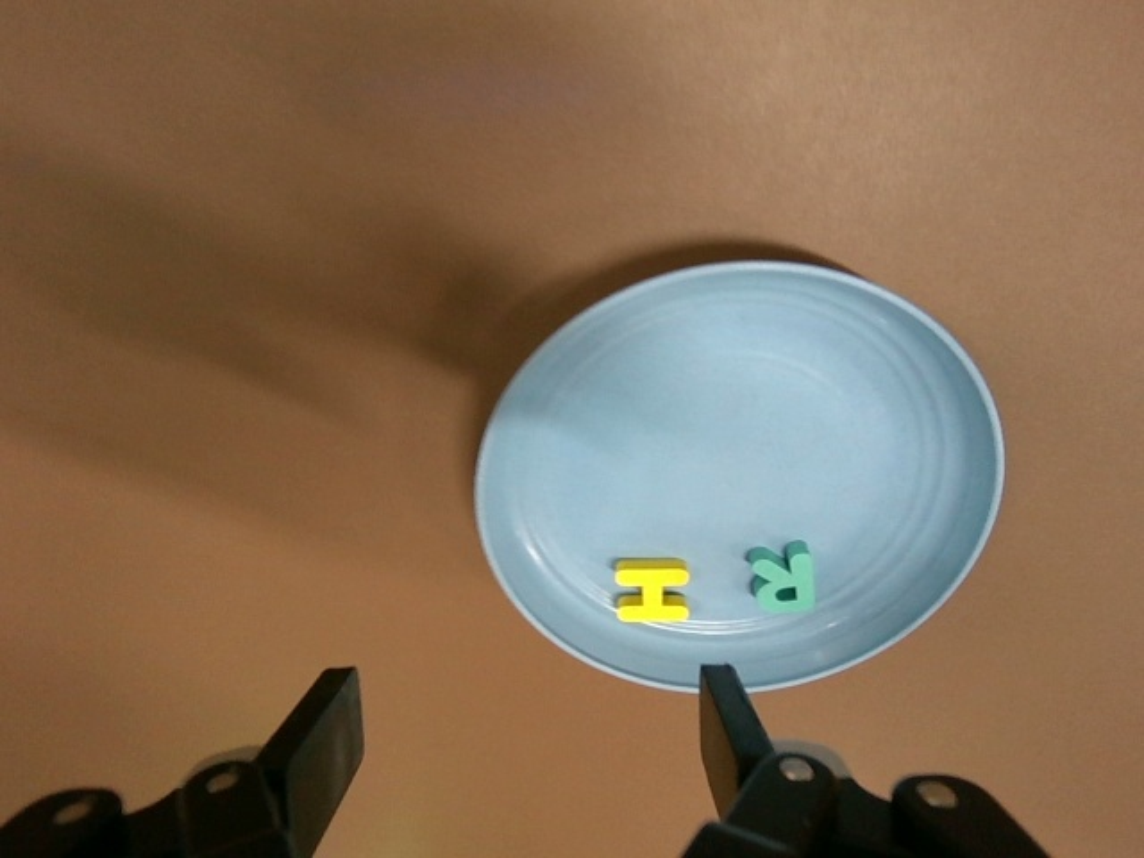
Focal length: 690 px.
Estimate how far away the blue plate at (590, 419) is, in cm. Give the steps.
Actual size ≈ 19.1 cm
Edges: (476, 476), (1003, 476)
Size in pixels = 1003 − 476 = 527 px
Distance = focal length × actual size / size in pixels = 690 × 19.1 / 527 = 25.0 cm
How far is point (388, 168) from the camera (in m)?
0.231
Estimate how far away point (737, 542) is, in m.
0.291
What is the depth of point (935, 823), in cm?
9.4
